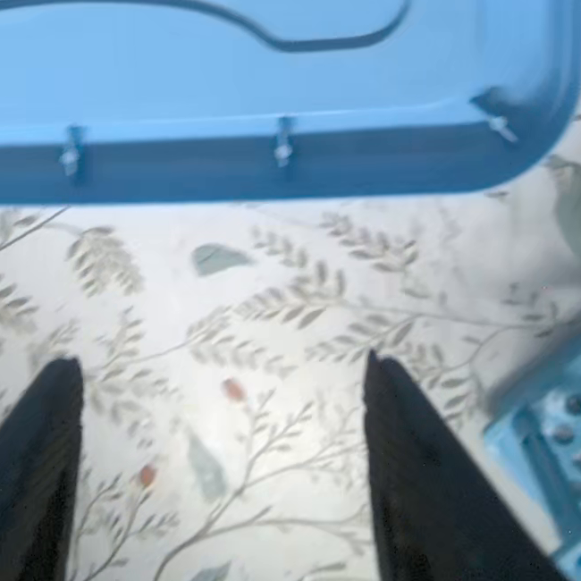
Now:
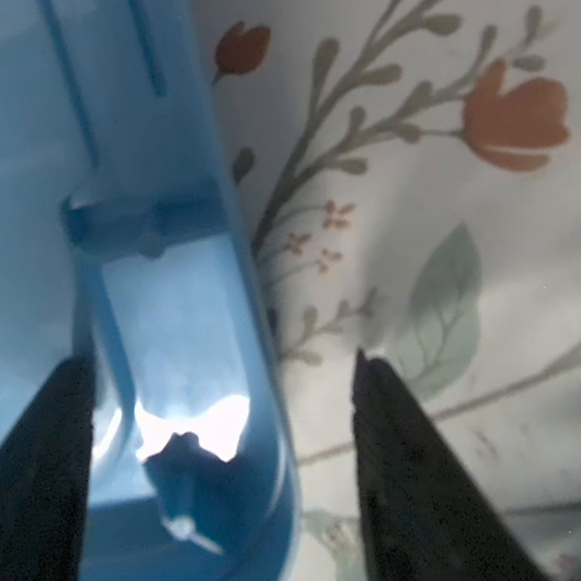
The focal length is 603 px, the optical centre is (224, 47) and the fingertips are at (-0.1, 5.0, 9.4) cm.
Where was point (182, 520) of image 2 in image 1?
[500, 119]
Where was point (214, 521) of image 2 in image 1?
[516, 124]
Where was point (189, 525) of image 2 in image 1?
[503, 122]
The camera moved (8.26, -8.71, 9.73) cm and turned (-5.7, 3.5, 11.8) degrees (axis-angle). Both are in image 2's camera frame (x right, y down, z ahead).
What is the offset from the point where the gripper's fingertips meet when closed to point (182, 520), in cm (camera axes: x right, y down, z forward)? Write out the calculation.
Same point in image 1: (500, 119)
Lens distortion: small
With the camera's turn undone = (500, 119) rotated by (5.7, -3.5, -11.8) degrees = (459, 6)
Shift in y = 6 - 520 = -514 px
Pixels from centre = 6 - 47 = -41 px
Depth = (focal length * move down - pixels from centre * move ahead) / shift = (603 * (-8.71) - (-41) * 9.73) / (-514) = (-5252.13 - (-398.93)) / (-514) = -4853.2 / (-514) = 9.4 cm
Right of the camera ≈ -0.6 cm
Down from the camera ≈ 7.0 cm
From the fingertips = (right, down, depth) - fingertips = (-0.6, 7.0, 9.4) - (-0.1, 5.0, 9.4) = (-0.5, 2.0, 0.0) cm
Is that point where the fingertips would close? maybe
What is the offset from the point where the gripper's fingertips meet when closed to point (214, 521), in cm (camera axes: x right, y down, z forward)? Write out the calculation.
Same point in image 1: (516, 124)
Lens distortion: small
With the camera's turn undone = (516, 124) rotated by (5.7, -3.5, -11.8) degrees = (474, 7)
Shift in y = 7 - 521 = -514 px
Pixels from centre = 7 - 47 = -40 px
Depth = (focal length * move down - pixels from centre * move ahead) / shift = (603 * (-8.71) - (-40) * 9.73) / (-514) = (-5252.13 - (-389.2)) / (-514) = -4862.93 / (-514) = 9.5 cm
Right of the camera ≈ -0.1 cm
Down from the camera ≈ 7.0 cm
From the fingertips = (right, down, depth) - fingertips = (-0.1, 7.0, 9.5) - (-0.1, 5.0, 9.4) = (0.0, 2.0, 0.1) cm
Is that point where the fingertips would close? maybe
